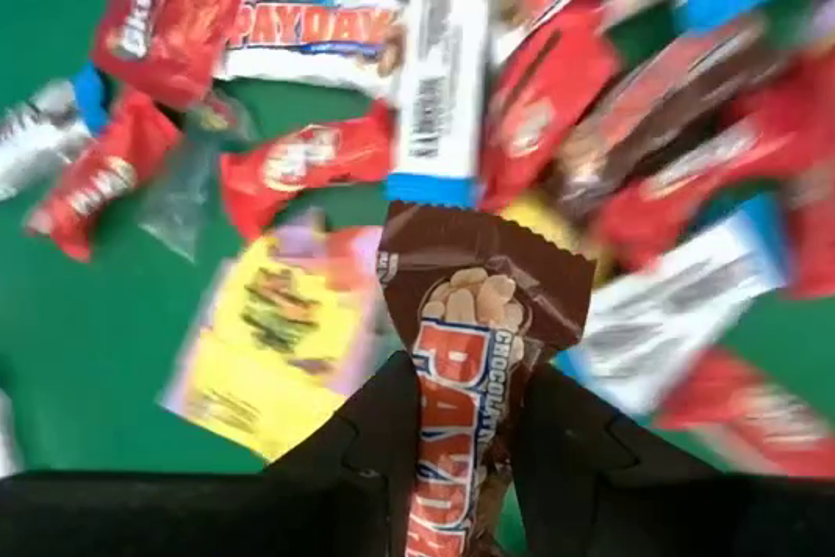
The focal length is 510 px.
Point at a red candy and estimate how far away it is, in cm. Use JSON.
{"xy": [118, 163], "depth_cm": 21.7}
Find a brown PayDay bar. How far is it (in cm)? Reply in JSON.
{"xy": [712, 63], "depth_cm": 16.5}
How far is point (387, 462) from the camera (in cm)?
6.2
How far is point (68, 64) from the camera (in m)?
0.239
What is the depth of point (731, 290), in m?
0.178
